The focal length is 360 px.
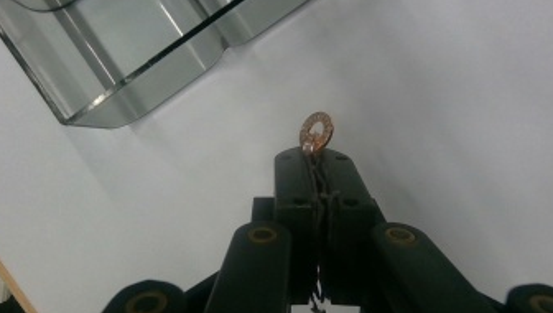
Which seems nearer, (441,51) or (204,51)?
(204,51)

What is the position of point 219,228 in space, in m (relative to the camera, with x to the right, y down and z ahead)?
(-0.026, 0.033, 0.162)

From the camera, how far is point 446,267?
6.3 cm

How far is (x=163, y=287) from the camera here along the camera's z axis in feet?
0.198

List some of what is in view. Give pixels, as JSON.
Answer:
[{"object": "copper ring", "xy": [316, 129]}]

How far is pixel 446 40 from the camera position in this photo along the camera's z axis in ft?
0.532

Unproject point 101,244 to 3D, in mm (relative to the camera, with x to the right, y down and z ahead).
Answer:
(-81, 41, 163)

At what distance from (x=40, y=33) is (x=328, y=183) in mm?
146

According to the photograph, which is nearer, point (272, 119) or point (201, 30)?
point (201, 30)

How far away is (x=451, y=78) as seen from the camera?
16.2 centimetres

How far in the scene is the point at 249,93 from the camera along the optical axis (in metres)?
0.161

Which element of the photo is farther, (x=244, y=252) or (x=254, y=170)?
(x=254, y=170)

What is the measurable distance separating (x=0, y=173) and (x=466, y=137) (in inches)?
8.46

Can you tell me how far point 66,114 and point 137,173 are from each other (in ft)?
0.156

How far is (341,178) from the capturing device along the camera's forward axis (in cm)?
9.1

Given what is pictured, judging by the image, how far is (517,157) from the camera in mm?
163

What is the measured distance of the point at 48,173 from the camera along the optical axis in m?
0.163

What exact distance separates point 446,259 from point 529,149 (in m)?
0.131
